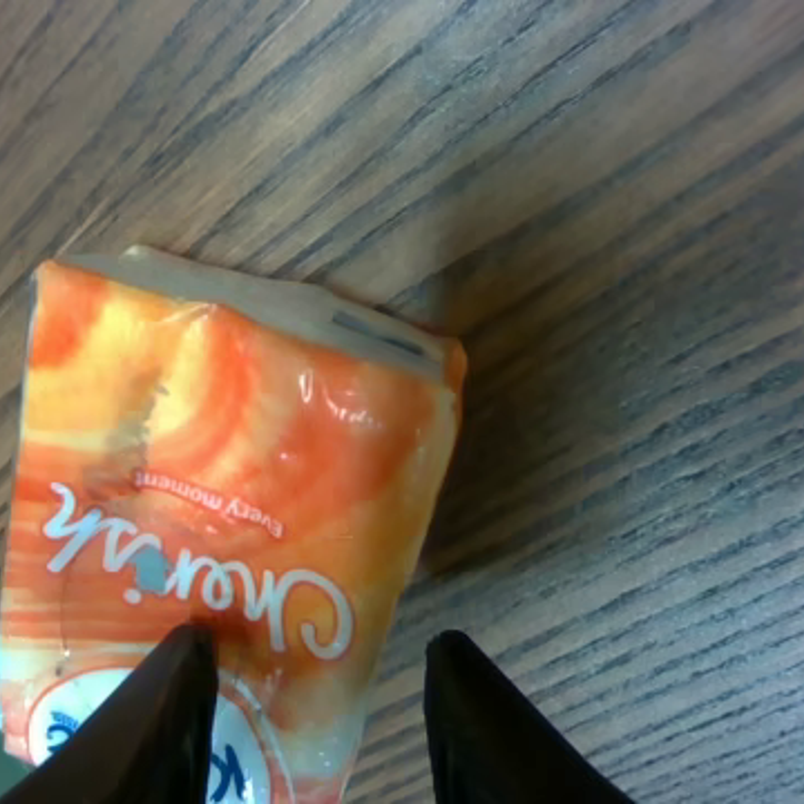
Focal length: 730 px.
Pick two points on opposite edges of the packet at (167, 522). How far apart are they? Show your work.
True size ≈ 4.9 cm
Edge pixels: (14, 490), (410, 575)
Apparent size = √((410 - 14)² + (575 - 490)²) = 405 px
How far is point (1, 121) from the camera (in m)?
0.108
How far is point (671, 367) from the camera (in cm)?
9.5
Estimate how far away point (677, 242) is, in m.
0.091
